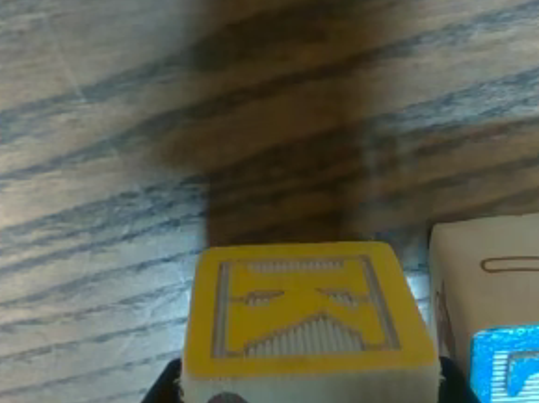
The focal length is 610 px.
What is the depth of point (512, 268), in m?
0.092
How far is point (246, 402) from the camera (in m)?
0.073
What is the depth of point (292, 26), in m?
0.093
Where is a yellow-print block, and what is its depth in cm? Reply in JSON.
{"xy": [305, 309], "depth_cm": 8.3}
